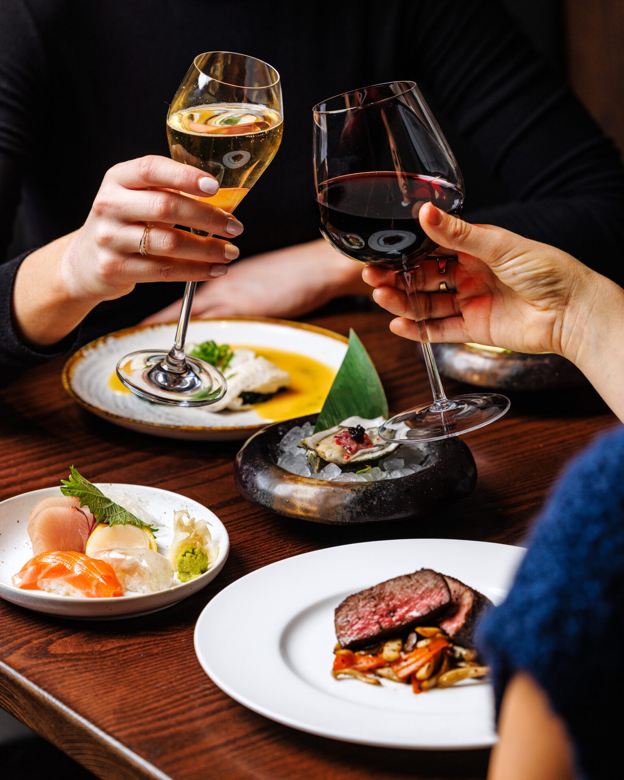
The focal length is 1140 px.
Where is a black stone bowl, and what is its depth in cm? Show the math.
Location: (351, 496)
Edges: (234, 477), (473, 487)
Size in pixels = √((473 - 234)² + (487 - 477)²) = 239 px
True size ≈ 14.6 cm
Depth = focal length · true size / size in pixels = 1140 · 14.6 / 239 = 69.6 cm
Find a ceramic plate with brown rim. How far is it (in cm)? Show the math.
Location: (200, 422)
Edges: (65, 387), (341, 361)
Size in pixels = √((341 - 65)² + (387 - 361)²) = 277 px
True size ≈ 23.4 cm
Depth = focal length · true size / size in pixels = 1140 · 23.4 / 277 = 96.3 cm
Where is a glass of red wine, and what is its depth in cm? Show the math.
Location: (385, 222)
Edges: (360, 90), (445, 437)
Size in pixels = √((445 - 360)² + (437 - 90)²) = 357 px
True size ≈ 21.8 cm
Depth = focal length · true size / size in pixels = 1140 · 21.8 / 357 = 69.6 cm
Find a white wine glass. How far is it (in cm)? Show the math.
Location: (235, 157)
Edges: (167, 401), (242, 55)
Size in pixels = √((242 - 167)² + (401 - 55)²) = 354 px
True size ≈ 22.2 cm
Depth = focal length · true size / size in pixels = 1140 · 22.2 / 354 = 71.5 cm
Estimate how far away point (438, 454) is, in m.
0.726
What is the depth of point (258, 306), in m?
1.207
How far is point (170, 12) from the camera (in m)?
1.234
